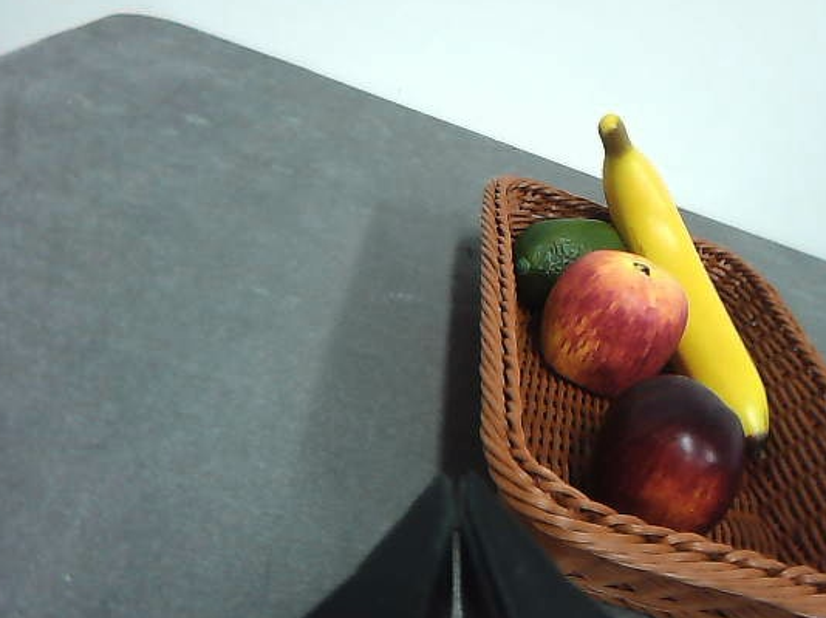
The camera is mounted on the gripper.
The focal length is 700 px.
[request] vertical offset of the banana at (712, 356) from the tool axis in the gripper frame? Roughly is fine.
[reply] 0.07 m down
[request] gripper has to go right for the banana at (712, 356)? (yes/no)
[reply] yes
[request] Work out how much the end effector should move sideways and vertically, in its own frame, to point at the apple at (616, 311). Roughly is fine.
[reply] 0.07 m right, 0.04 m down
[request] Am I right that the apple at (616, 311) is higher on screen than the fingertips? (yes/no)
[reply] yes
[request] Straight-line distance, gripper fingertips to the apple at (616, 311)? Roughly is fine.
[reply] 0.22 m
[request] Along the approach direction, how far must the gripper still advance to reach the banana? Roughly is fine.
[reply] 0.24 m
